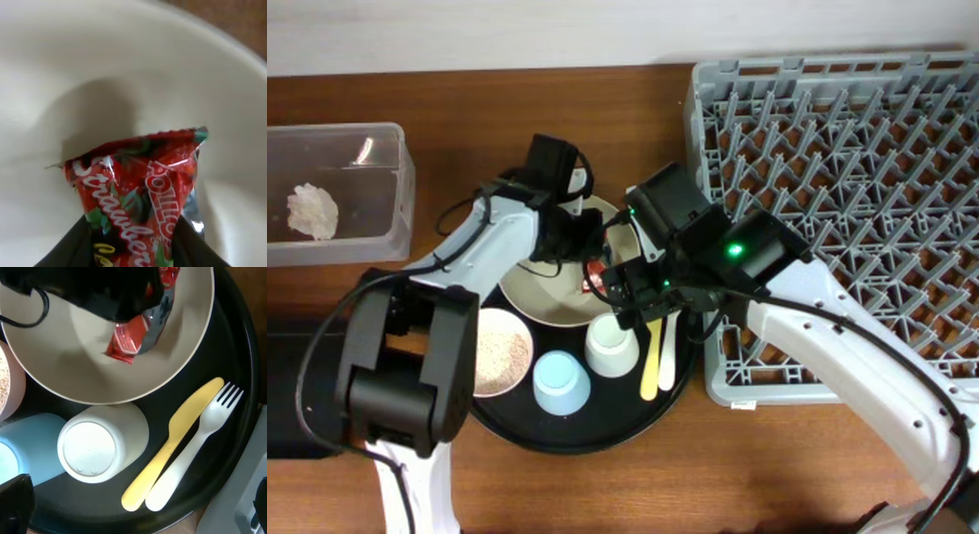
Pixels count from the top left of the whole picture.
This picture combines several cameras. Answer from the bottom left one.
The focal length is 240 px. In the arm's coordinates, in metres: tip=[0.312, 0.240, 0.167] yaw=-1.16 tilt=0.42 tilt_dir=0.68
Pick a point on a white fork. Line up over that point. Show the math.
White fork: at (199, 441)
Where the gripper would land: (165, 427)
Gap right in the picture: about 0.036 m
Gap up in the picture: about -0.012 m
Picture right, in the arm's axes = (cos(yaw), sin(yaw)) = (cos(-1.16), sin(-1.16)) = (0.399, -0.917)
Picture up, in the arm's axes = (-sin(yaw), cos(yaw)) = (0.917, 0.399)
Move = gap right * picture right + gap up * picture up = 0.036 * (0.399, -0.917) + (-0.012) * (0.917, 0.399) = (0.003, -0.038) m
New position = tip + move = (0.312, 0.240) + (0.003, -0.038) = (0.315, 0.202) m
Distance to move = sqrt(0.003^2 + (-0.038)^2) = 0.038 m
Lined up to begin with (within 0.02 m)? 0.038 >= 0.02, so no
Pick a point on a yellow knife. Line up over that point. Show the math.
Yellow knife: at (169, 445)
Where the gripper would land: (165, 427)
Gap right in the picture: about 0.005 m
Gap up in the picture: about -0.019 m
Picture right, in the arm's axes = (cos(yaw), sin(yaw)) = (cos(-1.16), sin(-1.16)) = (0.399, -0.917)
Picture up, in the arm's axes = (-sin(yaw), cos(yaw)) = (0.917, 0.399)
Move = gap right * picture right + gap up * picture up = 0.005 * (0.399, -0.917) + (-0.019) * (0.917, 0.399) = (-0.015, -0.012) m
New position = tip + move = (0.312, 0.240) + (-0.015, -0.012) = (0.297, 0.228) m
Distance to move = sqrt((-0.015)^2 + (-0.012)^2) = 0.019 m
Lined up to begin with (within 0.02 m)? 0.019 < 0.02, so yes
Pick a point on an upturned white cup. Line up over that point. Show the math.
Upturned white cup: at (88, 449)
Where the gripper would land: (165, 427)
Gap right in the picture: about -0.057 m
Gap up in the picture: about -0.007 m
Picture right, in the arm's axes = (cos(yaw), sin(yaw)) = (cos(-1.16), sin(-1.16)) = (0.399, -0.917)
Picture up, in the arm's axes = (-sin(yaw), cos(yaw)) = (0.917, 0.399)
Move = gap right * picture right + gap up * picture up = -0.057 * (0.399, -0.917) + (-0.007) * (0.917, 0.399) = (-0.029, 0.049) m
New position = tip + move = (0.312, 0.240) + (-0.029, 0.049) = (0.283, 0.289) m
Distance to move = sqrt((-0.029)^2 + 0.049^2) = 0.057 m
Lined up to begin with (within 0.02 m)? 0.057 >= 0.02, so no
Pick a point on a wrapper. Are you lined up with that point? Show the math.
Wrapper: at (132, 337)
Where the gripper would land: (165, 427)
Gap right in the picture: about -0.025 m
Gap up in the picture: about 0.085 m
Picture right, in the arm's axes = (cos(yaw), sin(yaw)) = (cos(-1.16), sin(-1.16)) = (0.399, -0.917)
Picture up, in the arm's axes = (-sin(yaw), cos(yaw)) = (0.917, 0.399)
Move = gap right * picture right + gap up * picture up = -0.025 * (0.399, -0.917) + 0.085 * (0.917, 0.399) = (0.068, 0.057) m
New position = tip + move = (0.312, 0.240) + (0.068, 0.057) = (0.380, 0.297) m
Distance to move = sqrt(0.068^2 + 0.057^2) = 0.089 m
Lined up (within 0.02 m)? 0.089 >= 0.02, so no
